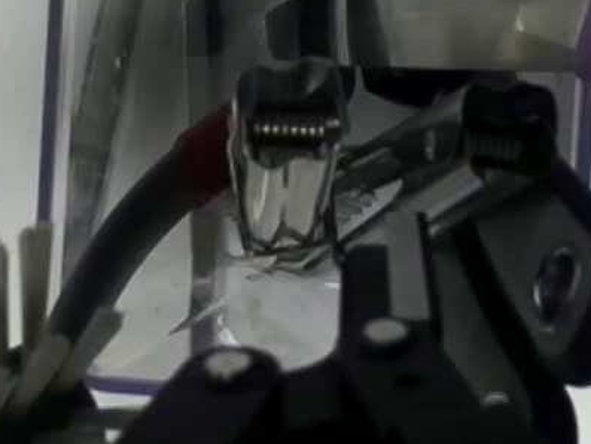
the point at column 101, row 79 depth (from camera): 14 inches.
the point at column 116, row 70 depth (from camera): 14 inches.
the point at column 197, row 84 depth (from camera): 14 inches.
